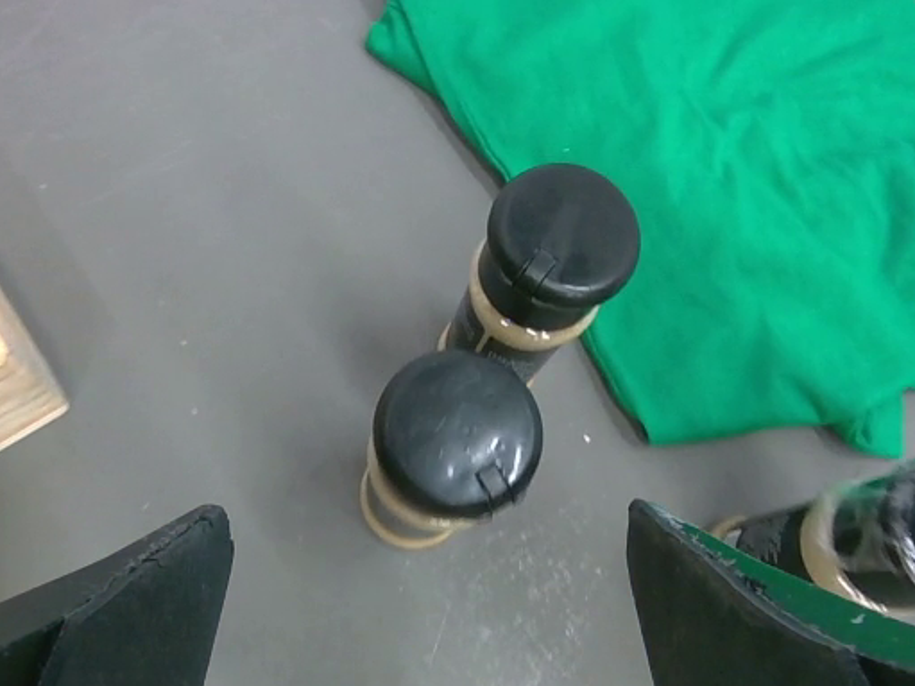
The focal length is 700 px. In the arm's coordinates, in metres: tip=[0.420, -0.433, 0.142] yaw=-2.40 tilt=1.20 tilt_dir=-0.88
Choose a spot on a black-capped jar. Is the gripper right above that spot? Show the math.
Black-capped jar: pixel (457, 428)
Where the gripper would land: (385, 581)
Error right in the image ≈ 0.008 m
Error up in the image ≈ 0.024 m
Image right, in the arm's axes = (cos(yaw), sin(yaw)) = (cos(-2.40), sin(-2.40)) = (-0.737, -0.675)
Image up, in the arm's axes = (-sin(yaw), cos(yaw)) = (0.675, -0.737)
Move = error right × image right + error up × image up = 0.008 × (-0.737, -0.675) + 0.024 × (0.675, -0.737) = (0.010, -0.023) m
Target = tip + move = (0.420, -0.433) + (0.010, -0.023) = (0.430, -0.456) m
Length of the move = √(0.010² + (-0.023)²) = 0.025 m
Lined up (within 0.02 m)? 0.025 ≥ 0.02, so no
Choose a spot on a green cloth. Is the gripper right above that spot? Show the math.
Green cloth: pixel (792, 144)
Where the gripper would land: (385, 581)
Error right in the image ≈ 0.174 m
Error up in the image ≈ 0.191 m
Image right, in the arm's axes = (cos(yaw), sin(yaw)) = (cos(-2.40), sin(-2.40)) = (-0.737, -0.675)
Image up, in the arm's axes = (-sin(yaw), cos(yaw)) = (0.675, -0.737)
Move = error right × image right + error up × image up = 0.174 × (-0.737, -0.675) + 0.191 × (0.675, -0.737) = (0.001, -0.258) m
Target = tip + move = (0.420, -0.433) + (0.001, -0.258) = (0.421, -0.691) m
Length of the move = √(0.001² + (-0.258)²) = 0.258 m
Lined up (within 0.02 m)? 0.258 ≥ 0.02, so no
